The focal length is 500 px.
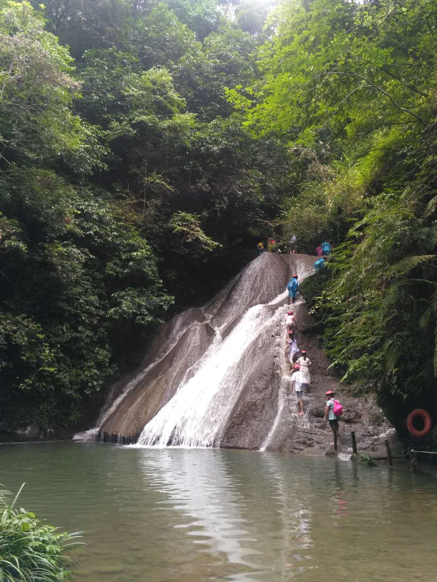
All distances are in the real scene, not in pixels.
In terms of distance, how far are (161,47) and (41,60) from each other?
1634 cm

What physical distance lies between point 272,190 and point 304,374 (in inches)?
583

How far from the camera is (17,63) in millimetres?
15672

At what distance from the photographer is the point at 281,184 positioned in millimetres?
27797

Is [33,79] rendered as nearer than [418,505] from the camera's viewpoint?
No

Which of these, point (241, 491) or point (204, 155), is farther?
point (204, 155)

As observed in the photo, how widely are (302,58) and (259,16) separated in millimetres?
32157

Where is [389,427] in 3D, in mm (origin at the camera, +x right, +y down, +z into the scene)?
(4374, 3512, 12812)

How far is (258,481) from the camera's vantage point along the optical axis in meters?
8.12

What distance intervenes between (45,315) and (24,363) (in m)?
2.28

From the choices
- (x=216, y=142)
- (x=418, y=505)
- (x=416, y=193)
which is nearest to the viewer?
(x=418, y=505)

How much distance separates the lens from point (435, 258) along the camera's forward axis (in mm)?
9148

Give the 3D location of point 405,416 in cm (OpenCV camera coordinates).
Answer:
(413, 278, 1105)

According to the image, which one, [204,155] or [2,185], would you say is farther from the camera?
[204,155]

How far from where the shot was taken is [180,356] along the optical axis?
63.3ft

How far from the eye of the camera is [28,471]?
9.36m

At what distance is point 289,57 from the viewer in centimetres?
1090

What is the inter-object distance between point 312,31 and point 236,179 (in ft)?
48.2

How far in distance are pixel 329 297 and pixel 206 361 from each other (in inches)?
277

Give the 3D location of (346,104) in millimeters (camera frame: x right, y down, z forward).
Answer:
(2857, -4161, 11109)

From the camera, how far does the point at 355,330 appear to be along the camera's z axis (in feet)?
35.8

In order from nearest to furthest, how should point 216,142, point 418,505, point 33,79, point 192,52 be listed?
point 418,505 < point 33,79 < point 216,142 < point 192,52

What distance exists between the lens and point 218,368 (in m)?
17.0
